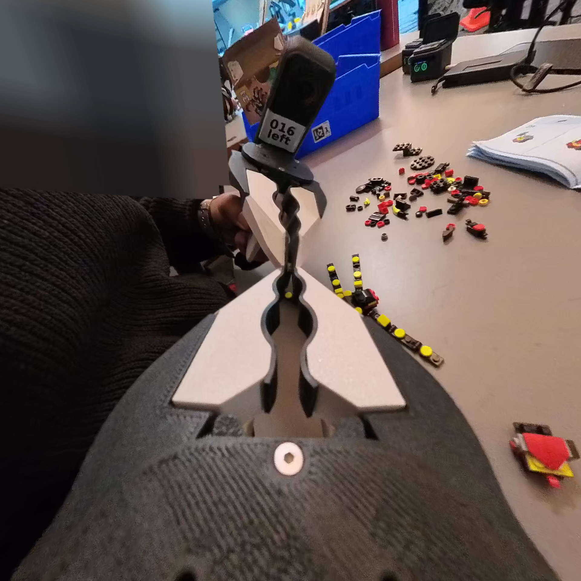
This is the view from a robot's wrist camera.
Compute the depth of the spot at 233,27 in camera coordinates. (in millimeters)
=> 4151 millimeters
how much behind the spot at 533,329 is the spot at 224,216
(in millimeters)
=> 94 millimeters
which one is more distant the spot at 208,311 or the spot at 417,558
=> The spot at 208,311
what's the real distance the spot at 533,329 to the spot at 495,270
(in millimeters)
=> 61 millimeters
What is the distance between the camera and the spot at 495,270? (in millimeters)
=> 219 millimeters
